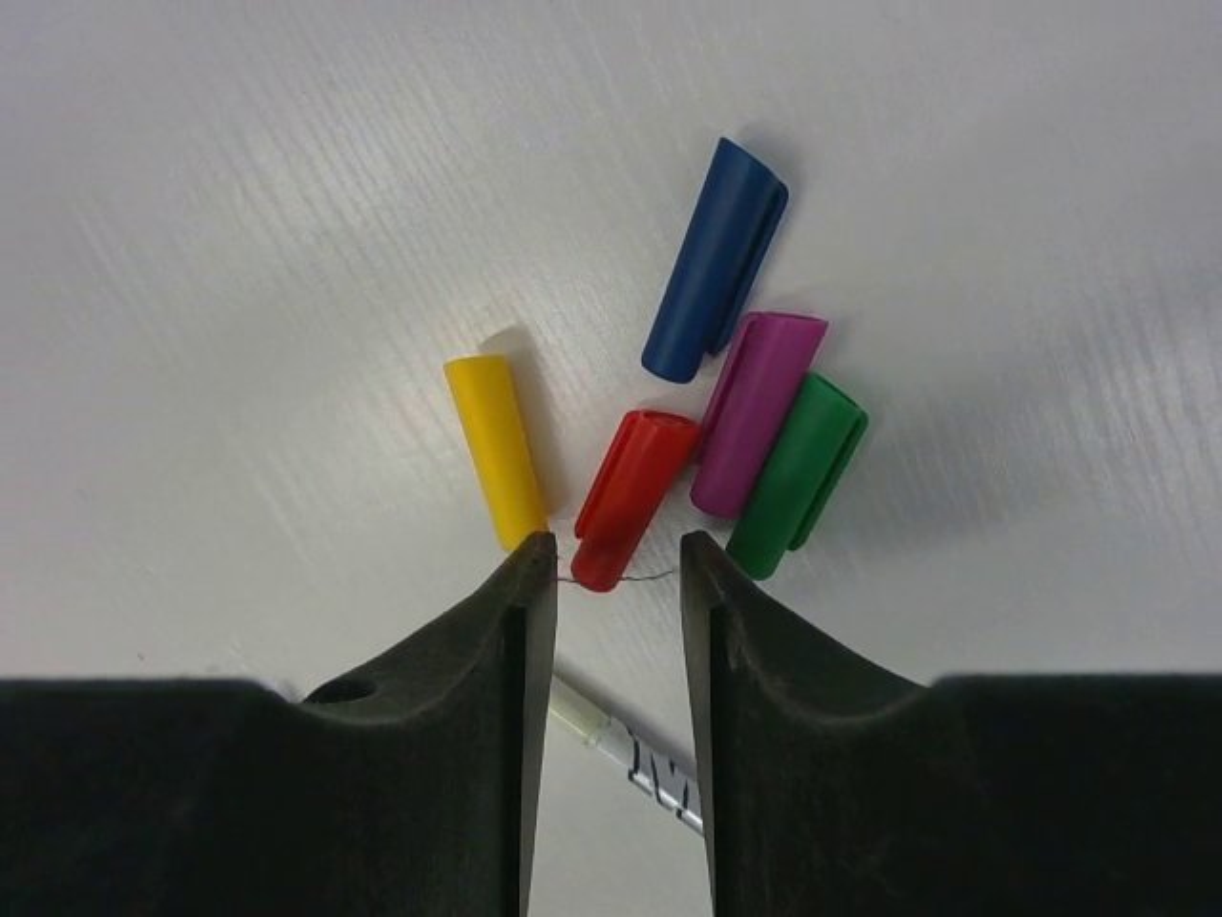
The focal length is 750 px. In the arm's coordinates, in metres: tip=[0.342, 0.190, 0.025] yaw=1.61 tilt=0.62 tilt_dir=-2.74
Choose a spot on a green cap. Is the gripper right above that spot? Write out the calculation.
Green cap: at (825, 425)
Where the gripper would land: (625, 536)
Error right in the picture ≈ 0.038 m
Error up in the picture ≈ 0.027 m
Picture right, in the arm's axes = (cos(yaw), sin(yaw)) = (cos(1.61), sin(1.61)) = (-0.039, 0.999)
Picture up, in the arm's axes = (-sin(yaw), cos(yaw)) = (-0.999, -0.039)
Move = error right × picture right + error up × picture up = 0.038 × (-0.039, 0.999) + 0.027 × (-0.999, -0.039) = (-0.028, 0.037) m
New position = tip + move = (0.342, 0.190) + (-0.028, 0.037) = (0.314, 0.227) m
Length of the move = √((-0.028)² + 0.037²) = 0.046 m
Lined up (within 0.02 m)? 0.046 ≥ 0.02, so no
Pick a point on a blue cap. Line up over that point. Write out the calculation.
Blue cap: at (745, 199)
Where the gripper would land: (625, 536)
Error right in the picture ≈ 0.023 m
Error up in the picture ≈ 0.065 m
Picture right, in the arm's axes = (cos(yaw), sin(yaw)) = (cos(1.61), sin(1.61)) = (-0.039, 0.999)
Picture up, in the arm's axes = (-sin(yaw), cos(yaw)) = (-0.999, -0.039)
Move = error right × picture right + error up × picture up = 0.023 × (-0.039, 0.999) + 0.065 × (-0.999, -0.039) = (-0.066, 0.020) m
New position = tip + move = (0.342, 0.190) + (-0.066, 0.020) = (0.276, 0.210) m
Length of the move = √((-0.066)² + 0.020²) = 0.069 m
Lined up to begin with (within 0.02 m)? 0.069 ≥ 0.02, so no
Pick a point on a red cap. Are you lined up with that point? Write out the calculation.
Red cap: at (652, 449)
Where the gripper would land: (625, 536)
Error right in the picture ≈ 0.006 m
Error up in the picture ≈ 0.019 m
Picture right, in the arm's axes = (cos(yaw), sin(yaw)) = (cos(1.61), sin(1.61)) = (-0.039, 0.999)
Picture up, in the arm's axes = (-sin(yaw), cos(yaw)) = (-0.999, -0.039)
Move = error right × picture right + error up × picture up = 0.006 × (-0.039, 0.999) + 0.019 × (-0.999, -0.039) = (-0.019, 0.005) m
New position = tip + move = (0.342, 0.190) + (-0.019, 0.005) = (0.323, 0.195) m
Length of the move = √((-0.019)² + 0.005²) = 0.01965 m
Lined up (within 0.02 m)? 0.01965 < 0.02, so yes
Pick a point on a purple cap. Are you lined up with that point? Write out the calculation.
Purple cap: at (774, 348)
Where the gripper would land: (625, 536)
Error right in the picture ≈ 0.028 m
Error up in the picture ≈ 0.040 m
Picture right, in the arm's axes = (cos(yaw), sin(yaw)) = (cos(1.61), sin(1.61)) = (-0.039, 0.999)
Picture up, in the arm's axes = (-sin(yaw), cos(yaw)) = (-0.999, -0.039)
Move = error right × picture right + error up × picture up = 0.028 × (-0.039, 0.999) + 0.040 × (-0.999, -0.039) = (-0.041, 0.026) m
New position = tip + move = (0.342, 0.190) + (-0.041, 0.026) = (0.301, 0.216) m
Length of the move = √((-0.041)² + 0.026²) = 0.049 m
Lined up (within 0.02 m)? 0.049 ≥ 0.02, so no
